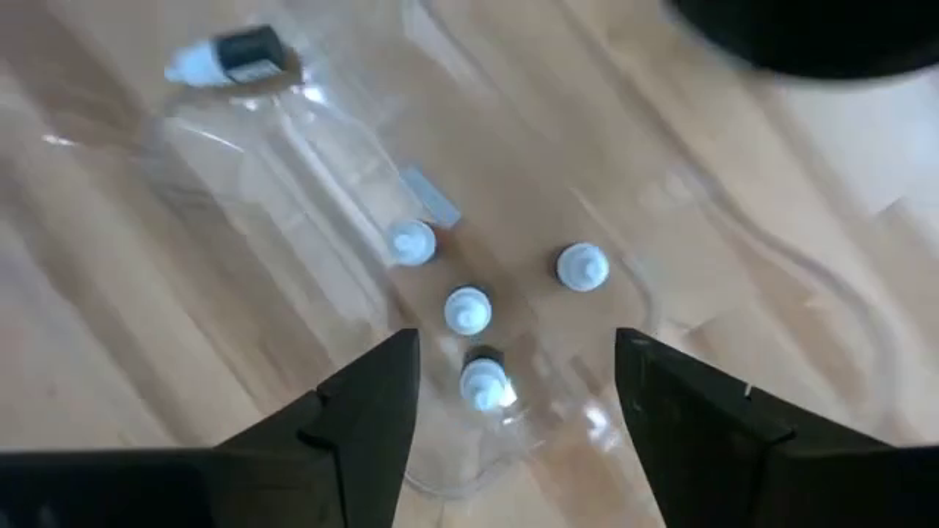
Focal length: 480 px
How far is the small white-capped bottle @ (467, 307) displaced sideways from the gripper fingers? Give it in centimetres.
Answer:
left 1.4 centimetres
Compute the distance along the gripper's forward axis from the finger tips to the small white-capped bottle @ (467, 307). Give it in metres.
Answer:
approx. 0.061 metres
